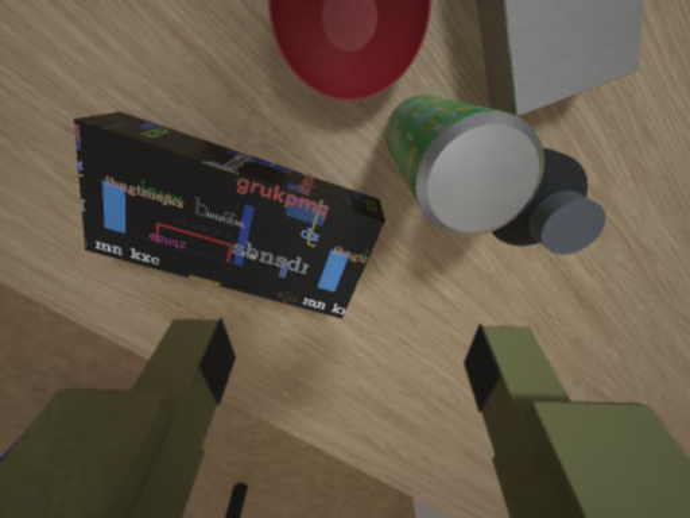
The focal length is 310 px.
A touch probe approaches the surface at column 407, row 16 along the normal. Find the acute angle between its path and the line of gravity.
46°.

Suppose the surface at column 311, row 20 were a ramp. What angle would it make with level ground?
39°.

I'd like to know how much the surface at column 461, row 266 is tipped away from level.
0°.

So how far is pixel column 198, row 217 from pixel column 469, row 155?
189 millimeters.

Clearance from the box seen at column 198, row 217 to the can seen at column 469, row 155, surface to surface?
34 millimeters.

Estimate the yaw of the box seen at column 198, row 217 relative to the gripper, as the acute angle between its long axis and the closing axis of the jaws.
19°.

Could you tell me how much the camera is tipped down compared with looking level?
60°.

